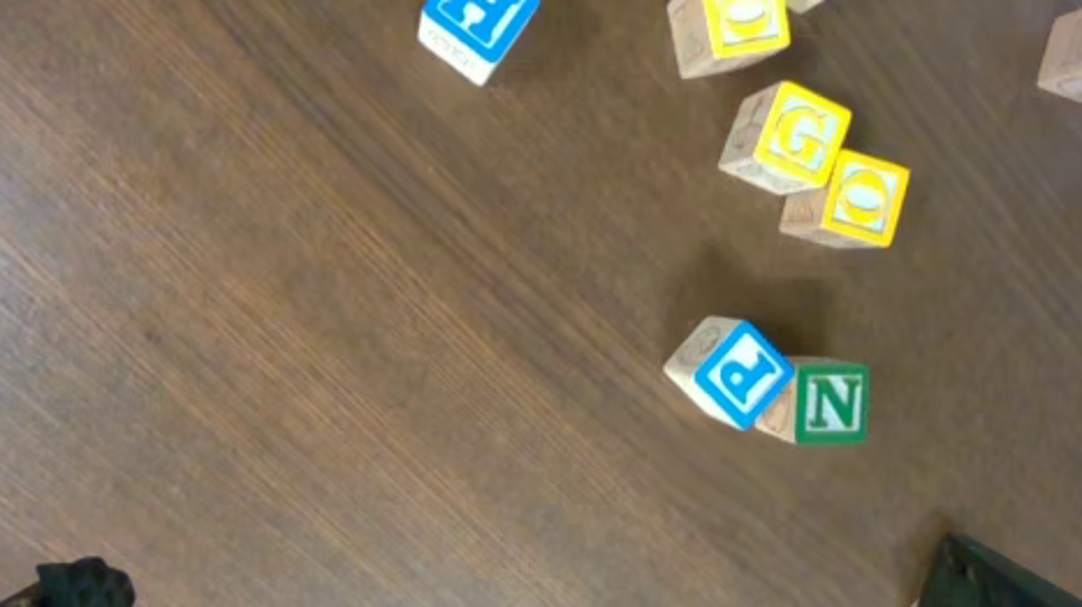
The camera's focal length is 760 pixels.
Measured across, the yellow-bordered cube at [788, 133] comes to 4 centimeters.
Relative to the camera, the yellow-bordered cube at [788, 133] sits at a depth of 27 centimeters.
